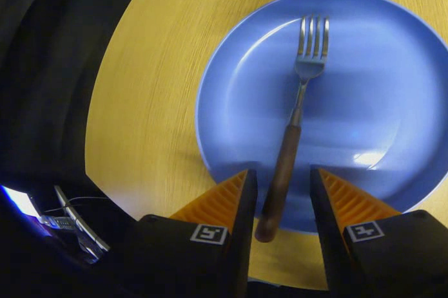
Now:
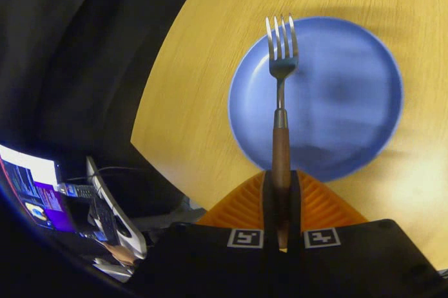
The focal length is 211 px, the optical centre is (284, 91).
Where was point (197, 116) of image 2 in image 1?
[156, 143]
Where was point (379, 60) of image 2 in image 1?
[417, 45]
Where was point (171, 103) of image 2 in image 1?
[120, 127]
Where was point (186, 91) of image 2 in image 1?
[137, 109]
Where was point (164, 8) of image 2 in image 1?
[113, 11]
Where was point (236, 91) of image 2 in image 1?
[209, 104]
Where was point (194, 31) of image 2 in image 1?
[144, 28]
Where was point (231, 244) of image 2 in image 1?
on the gripper
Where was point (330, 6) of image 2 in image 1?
out of view
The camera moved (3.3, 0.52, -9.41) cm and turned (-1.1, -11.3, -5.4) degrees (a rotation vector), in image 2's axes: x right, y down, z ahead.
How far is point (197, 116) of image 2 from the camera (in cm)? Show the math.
Match in image 1: (156, 143)
Lens distortion: too large to triangulate
Depth by eye ≈ 32.0 cm
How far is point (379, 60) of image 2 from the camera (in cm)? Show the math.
Match in image 1: (417, 45)
Lens distortion: too large to triangulate
Depth by eye ≈ 21.3 cm
